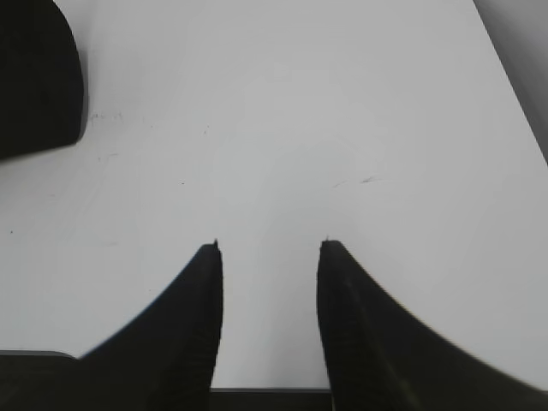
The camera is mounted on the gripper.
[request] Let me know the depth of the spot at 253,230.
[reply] The distance from the camera to the spot at 253,230 is 0.366 m.
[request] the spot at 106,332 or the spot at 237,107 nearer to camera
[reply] Checking the spot at 106,332 against the spot at 237,107, the one with less depth is the spot at 106,332.
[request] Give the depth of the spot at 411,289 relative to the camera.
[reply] The spot at 411,289 is at a depth of 0.336 m.
